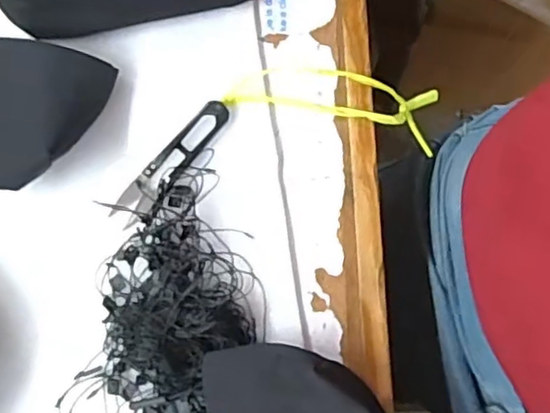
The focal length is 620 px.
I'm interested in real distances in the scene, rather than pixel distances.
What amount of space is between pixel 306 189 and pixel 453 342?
0.495 ft

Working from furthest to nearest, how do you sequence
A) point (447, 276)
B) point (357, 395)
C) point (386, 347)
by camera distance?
point (447, 276) > point (386, 347) > point (357, 395)

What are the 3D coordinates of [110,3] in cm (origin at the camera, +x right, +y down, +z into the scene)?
(-10.8, -13.5, 41.4)

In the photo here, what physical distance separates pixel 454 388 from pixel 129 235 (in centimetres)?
24.7

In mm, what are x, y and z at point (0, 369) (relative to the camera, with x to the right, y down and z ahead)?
(-175, 103, 426)

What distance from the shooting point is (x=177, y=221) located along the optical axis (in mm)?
410

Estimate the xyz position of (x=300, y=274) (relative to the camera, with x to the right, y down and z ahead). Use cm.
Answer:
(1.7, 4.4, 41.2)

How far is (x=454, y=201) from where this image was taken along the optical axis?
0.45 metres

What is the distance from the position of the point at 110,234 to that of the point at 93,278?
3.0 centimetres

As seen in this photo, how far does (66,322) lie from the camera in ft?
1.39

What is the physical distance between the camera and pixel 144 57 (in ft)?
1.44

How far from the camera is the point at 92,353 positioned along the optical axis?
1.355 ft

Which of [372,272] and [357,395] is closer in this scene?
[357,395]

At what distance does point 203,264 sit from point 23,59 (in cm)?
17.9

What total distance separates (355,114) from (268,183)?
0.08 meters

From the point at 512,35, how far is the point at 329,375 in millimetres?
601

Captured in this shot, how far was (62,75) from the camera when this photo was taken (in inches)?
16.04

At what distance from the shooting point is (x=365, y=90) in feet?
1.40

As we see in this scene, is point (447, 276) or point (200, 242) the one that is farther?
point (447, 276)

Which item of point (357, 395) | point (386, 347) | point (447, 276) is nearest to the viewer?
point (357, 395)

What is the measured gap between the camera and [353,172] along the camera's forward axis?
0.42 metres

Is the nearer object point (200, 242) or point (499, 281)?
point (499, 281)

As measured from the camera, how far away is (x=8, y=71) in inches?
16.36
